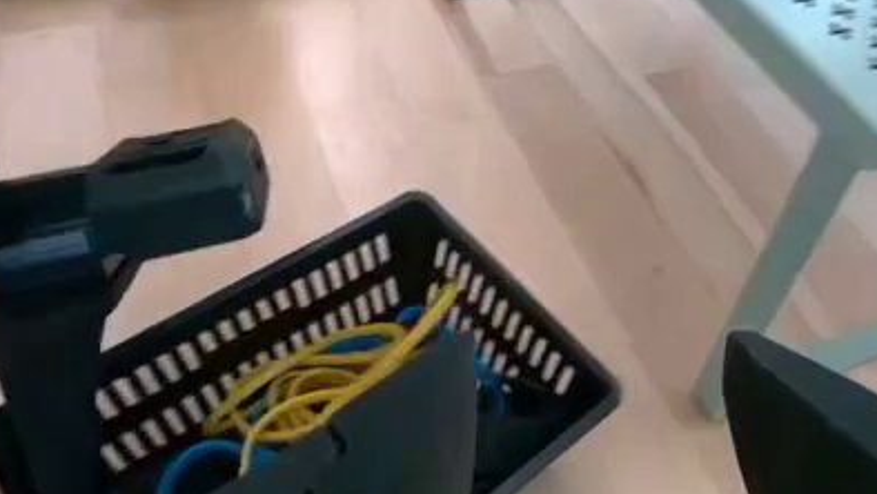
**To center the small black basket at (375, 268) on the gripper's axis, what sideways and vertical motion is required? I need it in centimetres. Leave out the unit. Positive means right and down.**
-7, 5

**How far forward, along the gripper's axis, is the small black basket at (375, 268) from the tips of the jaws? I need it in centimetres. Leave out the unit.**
16

